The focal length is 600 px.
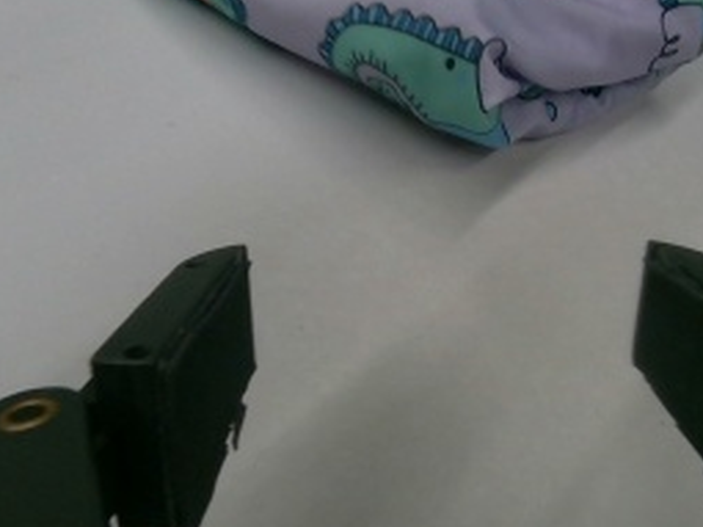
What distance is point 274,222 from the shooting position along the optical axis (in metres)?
0.169

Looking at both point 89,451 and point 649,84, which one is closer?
point 89,451

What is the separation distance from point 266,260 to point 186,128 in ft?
0.200

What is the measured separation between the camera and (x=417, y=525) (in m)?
0.122

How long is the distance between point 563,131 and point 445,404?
0.100 m

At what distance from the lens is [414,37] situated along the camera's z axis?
0.523 feet

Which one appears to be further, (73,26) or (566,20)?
(73,26)

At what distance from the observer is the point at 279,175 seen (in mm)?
180

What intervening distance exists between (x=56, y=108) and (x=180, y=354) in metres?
0.162

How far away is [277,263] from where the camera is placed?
0.161m

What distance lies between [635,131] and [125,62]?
177 millimetres

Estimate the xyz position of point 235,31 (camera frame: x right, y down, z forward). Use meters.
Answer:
(-0.043, -0.087, 0.224)

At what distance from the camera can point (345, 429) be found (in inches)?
5.27

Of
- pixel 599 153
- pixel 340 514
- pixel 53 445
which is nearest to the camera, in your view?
pixel 53 445

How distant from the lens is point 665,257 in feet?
0.293

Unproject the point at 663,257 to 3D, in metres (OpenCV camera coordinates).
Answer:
(0.048, -0.001, 0.090)

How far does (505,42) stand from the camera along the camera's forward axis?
0.497 ft

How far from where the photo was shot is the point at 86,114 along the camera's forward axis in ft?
0.651

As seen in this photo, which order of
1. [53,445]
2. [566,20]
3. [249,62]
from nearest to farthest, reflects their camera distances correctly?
[53,445], [566,20], [249,62]

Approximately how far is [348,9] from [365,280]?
0.262ft

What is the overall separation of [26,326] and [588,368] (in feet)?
0.451

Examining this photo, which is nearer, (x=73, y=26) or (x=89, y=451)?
(x=89, y=451)

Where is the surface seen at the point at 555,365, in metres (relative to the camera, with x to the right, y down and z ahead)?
(0.049, 0.024, 0.142)
